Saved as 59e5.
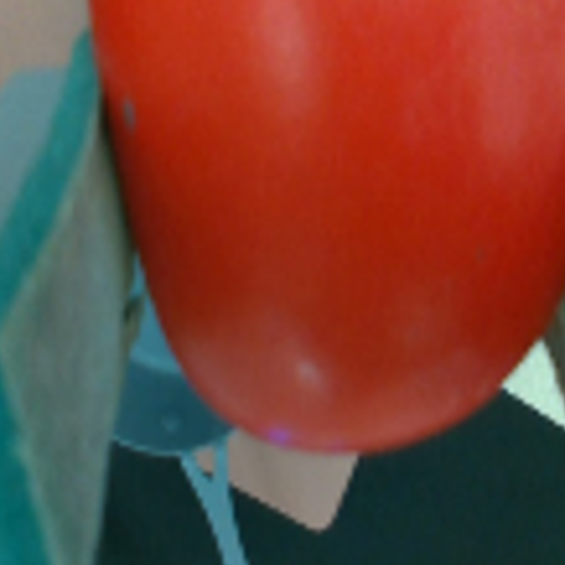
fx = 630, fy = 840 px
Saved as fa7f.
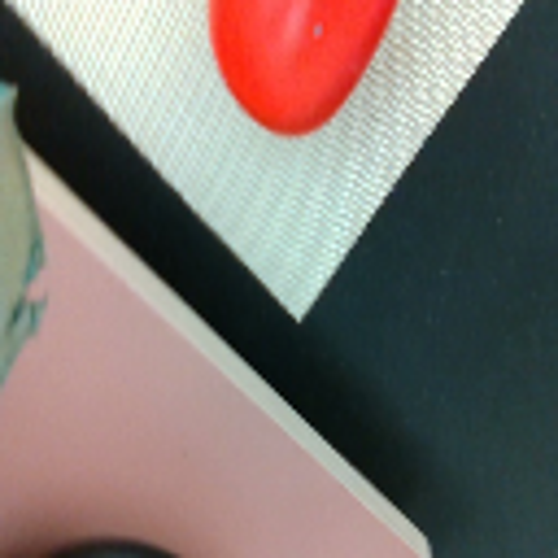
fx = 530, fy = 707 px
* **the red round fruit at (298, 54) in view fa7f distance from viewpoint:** 13.5 centimetres.
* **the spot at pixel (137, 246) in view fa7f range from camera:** 19.2 centimetres.
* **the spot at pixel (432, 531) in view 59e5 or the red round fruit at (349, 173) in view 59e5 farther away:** The spot at pixel (432, 531) in view 59e5.
